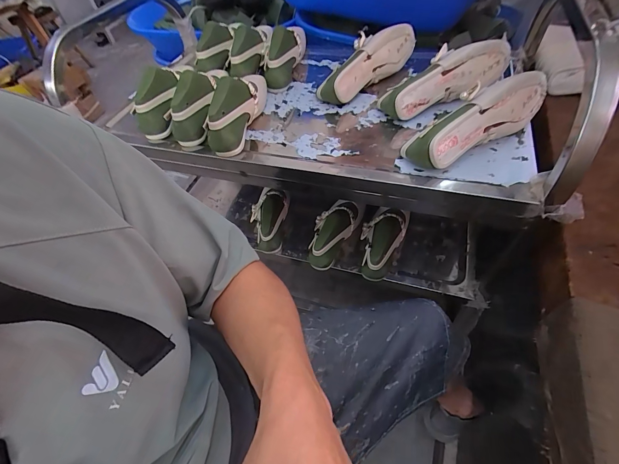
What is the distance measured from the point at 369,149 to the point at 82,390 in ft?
1.587

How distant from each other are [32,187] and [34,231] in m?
0.024

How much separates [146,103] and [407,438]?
1.062 m

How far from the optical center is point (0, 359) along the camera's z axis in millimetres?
152

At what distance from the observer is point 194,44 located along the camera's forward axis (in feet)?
2.919

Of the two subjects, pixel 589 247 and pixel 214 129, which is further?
pixel 214 129

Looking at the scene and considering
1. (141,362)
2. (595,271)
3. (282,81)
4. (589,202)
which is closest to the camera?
(141,362)

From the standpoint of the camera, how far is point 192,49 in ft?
2.968

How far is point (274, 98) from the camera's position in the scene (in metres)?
0.667

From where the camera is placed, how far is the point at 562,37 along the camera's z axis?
22.14 inches

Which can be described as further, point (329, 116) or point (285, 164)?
point (329, 116)

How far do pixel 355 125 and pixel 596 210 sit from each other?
1.254ft

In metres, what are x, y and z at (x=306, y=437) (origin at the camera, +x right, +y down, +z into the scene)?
(-0.002, 0.112, 0.170)

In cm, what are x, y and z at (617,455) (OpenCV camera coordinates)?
(26.8, 19.4, 27.0)

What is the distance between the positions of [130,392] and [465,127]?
474mm

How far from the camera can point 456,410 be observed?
2.218 feet

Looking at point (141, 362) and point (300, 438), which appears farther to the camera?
point (141, 362)

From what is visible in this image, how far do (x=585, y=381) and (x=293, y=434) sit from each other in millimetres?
311

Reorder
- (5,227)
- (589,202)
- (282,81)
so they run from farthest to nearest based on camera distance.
(282,81) > (589,202) > (5,227)

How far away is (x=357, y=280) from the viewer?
3.021 ft

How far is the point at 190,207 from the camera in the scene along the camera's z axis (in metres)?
0.277

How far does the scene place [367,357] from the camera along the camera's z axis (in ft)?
1.456

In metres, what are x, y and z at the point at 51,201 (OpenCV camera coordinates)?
(-0.147, -0.017, 0.178)
